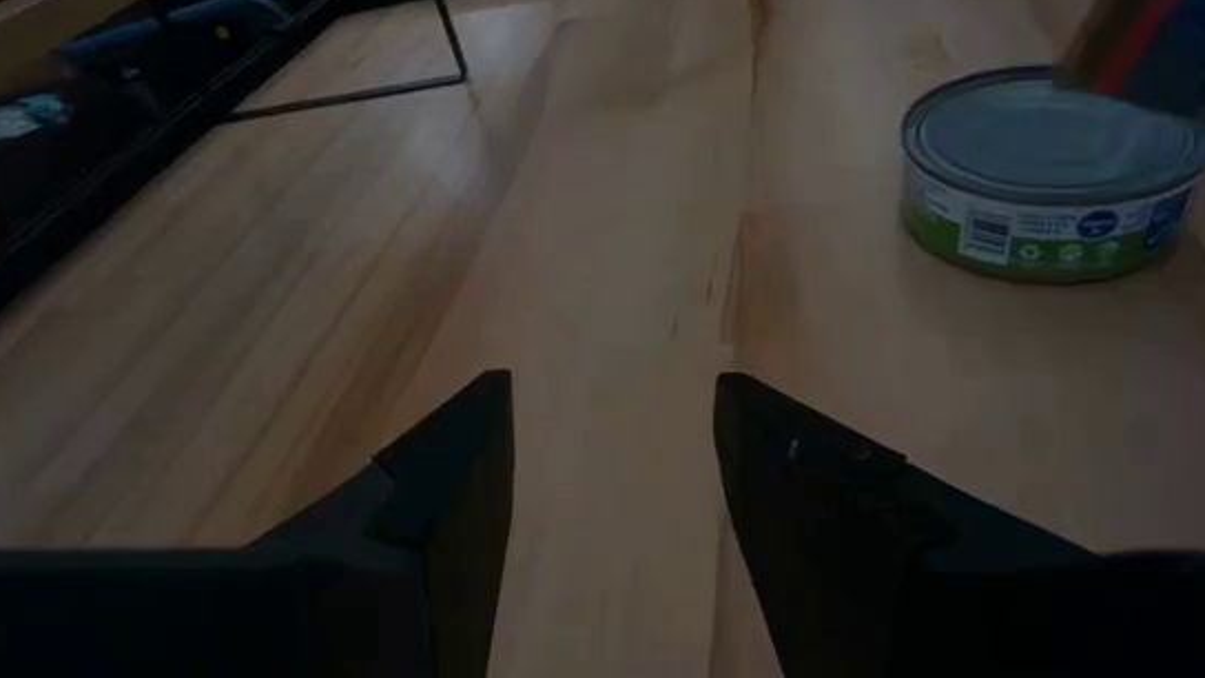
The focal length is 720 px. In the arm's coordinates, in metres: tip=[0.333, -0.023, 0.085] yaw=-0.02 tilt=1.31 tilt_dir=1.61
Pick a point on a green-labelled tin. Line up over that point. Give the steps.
Green-labelled tin: pixel (1055, 171)
Spot straight below the gripper: below the picture
Gap right in the picture ≈ 0.130 m
Gap up in the picture ≈ 0.115 m
Picture right, in the arm's axes = (cos(yaw), sin(yaw)) = (cos(-0.02), sin(-0.02)) = (1.000, -0.020)
Picture up, in the arm's axes = (-sin(yaw), cos(yaw)) = (0.020, 1.000)
Move = gap right × picture right + gap up × picture up = 0.130 × (1.000, -0.020) + 0.115 × (0.020, 1.000) = (0.132, 0.112) m
Goal = tip + move = (0.333, -0.023) + (0.132, 0.112) = (0.465, 0.089) m
Length of the move = √(0.132² + 0.112²) = 0.173 m
Lined up before moving (within 0.02 m)? 0.173 ≥ 0.02, so no
